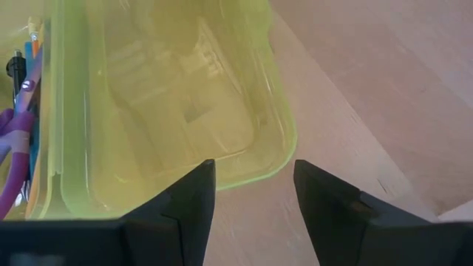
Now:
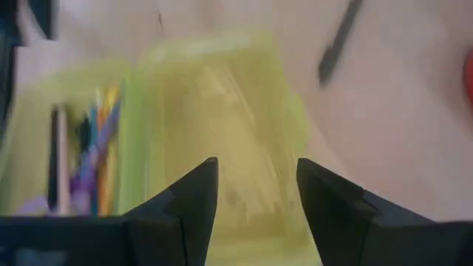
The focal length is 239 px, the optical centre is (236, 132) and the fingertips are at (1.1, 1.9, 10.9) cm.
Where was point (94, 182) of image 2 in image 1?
[33, 117]
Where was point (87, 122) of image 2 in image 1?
[21, 58]
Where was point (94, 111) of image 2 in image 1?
[29, 45]
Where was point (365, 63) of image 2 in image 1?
out of view
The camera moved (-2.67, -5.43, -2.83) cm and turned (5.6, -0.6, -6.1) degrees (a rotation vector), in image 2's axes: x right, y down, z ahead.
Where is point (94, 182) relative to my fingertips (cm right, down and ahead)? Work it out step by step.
In image 1: (33, 117)
Lens distortion: small
Corrected for the turn = (33, 117) rotated by (-5.6, 0.6, 6.1) degrees = (40, 119)
Shift in y = 119 - 182 = -63 px
Pixels from centre = 119 - 132 = -13 px
Depth = (focal length * move down - pixels from centre * move ahead) / shift = (239 * (-5.43) - (-13) * (-2.83)) / (-63) = (-1297.77 - 36.79) / (-63) = -1334.56 / (-63) = 21.2 cm
Right of the camera ≈ -12.7 cm
Down from the camera ≈ 4.5 cm
From the fingertips = (right, down, depth) - fingertips = (-12.7, 4.5, 21.2) - (1.1, 1.9, 10.9) = (-13.8, 2.6, 10.3) cm
Between the fingers? no
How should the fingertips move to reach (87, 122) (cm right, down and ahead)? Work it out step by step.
In image 1: (21, 58)
Lens distortion: small
Corrected for the turn = (21, 58) rotated by (-5.6, 0.6, 6.1) degrees = (39, 62)
Shift in y = 62 - 122 = -60 px
Pixels from centre = 62 - 132 = -70 px
Depth = (focal length * move down - pixels from centre * move ahead) / shift = (239 * (-5.43) - (-70) * (-2.83)) / (-60) = (-1297.77 - 198.1) / (-60) = -1495.87 / (-60) = 24.9 cm
Right of the camera = (x - centre x) * depth / focal length = (87 - 236) * 24.9 / 239 = -15.5 cm
Down from the camera = (y - centre y) * depth / focal length = (122 - 132) * 24.9 / 239 = -1.0 cm
From the fingertips = (right, down, depth) - fingertips = (-15.5, -1.0, 24.9) - (1.1, 1.9, 10.9) = (-16.6, -2.9, 14.0) cm
Between the fingers? no
